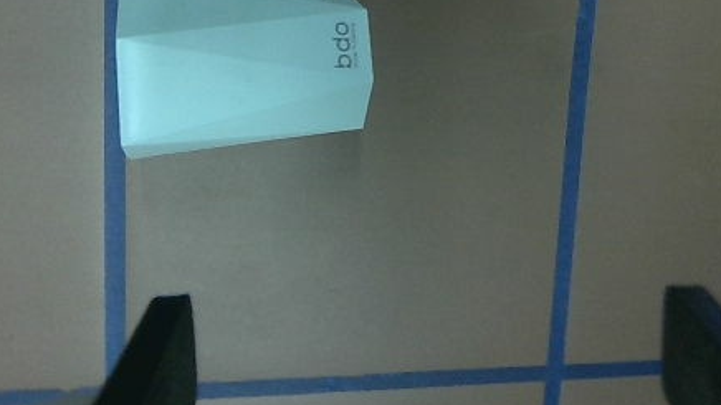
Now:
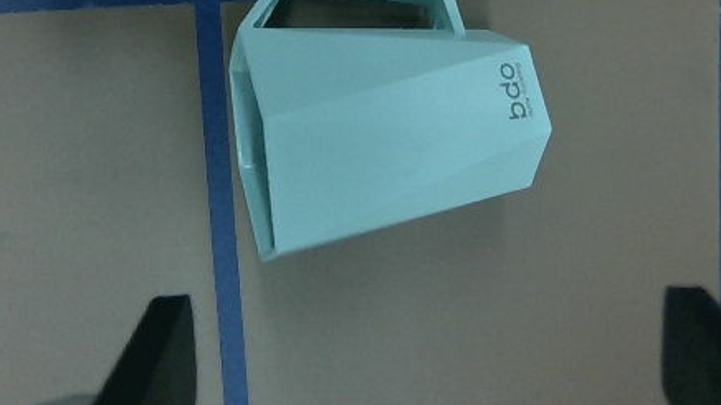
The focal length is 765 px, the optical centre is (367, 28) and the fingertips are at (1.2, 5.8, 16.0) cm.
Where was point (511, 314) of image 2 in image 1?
[361, 239]
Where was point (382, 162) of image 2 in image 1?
[216, 87]
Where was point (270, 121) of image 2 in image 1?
[120, 40]
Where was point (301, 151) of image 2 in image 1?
[146, 68]
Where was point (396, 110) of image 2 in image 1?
[234, 46]
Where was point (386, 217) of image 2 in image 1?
[215, 134]
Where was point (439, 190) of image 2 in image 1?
[266, 119]
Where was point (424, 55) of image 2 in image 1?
[270, 6]
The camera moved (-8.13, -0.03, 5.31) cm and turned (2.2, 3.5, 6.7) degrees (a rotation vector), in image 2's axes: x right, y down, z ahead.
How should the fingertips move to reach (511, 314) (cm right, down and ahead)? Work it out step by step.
Match in image 1: (361, 239)
Lens distortion: small
Without the rotation = (361, 239) rotated by (-2.2, -3.5, -6.7) degrees = (341, 273)
Shift in x = 341 - 511 = -170 px
Pixels from centre = 341 - 367 = -26 px
Depth = (focal length · move right - pixels from centre · move ahead) / shift = (765 · (-8.13) - (-26) · 5.31) / (-170) = (-6219.45 - (-138.06)) / (-170) = -6081.39 / (-170) = 35.8 cm
Right of the camera = (x - centre x) · depth / focal length = (511 - 367) · 35.8 / 765 = 6.7 cm
Down from the camera = (y - centre y) · depth / focal length = (314 - 28) · 35.8 / 765 = 13.4 cm
From the fingertips = (right, down, depth) - fingertips = (6.7, 13.4, 35.8) - (1.2, 5.8, 16.0) = (5.5, 7.6, 19.8) cm
Between the fingers? no
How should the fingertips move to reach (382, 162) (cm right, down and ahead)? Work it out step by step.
Match in image 1: (216, 87)
Lens distortion: small
Without the rotation = (216, 87) rotated by (-2.2, -3.5, -6.7) degrees = (176, 138)
Shift in x = 176 - 382 = -206 px
Pixels from centre = 176 - 367 = -191 px
Depth = (focal length · move right - pixels from centre · move ahead) / shift = (765 · (-8.13) - (-191) · 5.31) / (-206) = (-6219.45 - (-1014.21)) / (-206) = -5205.24 / (-206) = 25.3 cm
Right of the camera = (x - centre x) · depth / focal length = (382 - 367) · 25.3 / 765 = 0.5 cm
Down from the camera = (y - centre y) · depth / focal length = (162 - 28) · 25.3 / 765 = 4.4 cm
From the fingertips = (right, down, depth) - fingertips = (0.5, 4.4, 25.3) - (1.2, 5.8, 16.0) = (-0.7, -1.4, 9.3) cm
Between the fingers? no
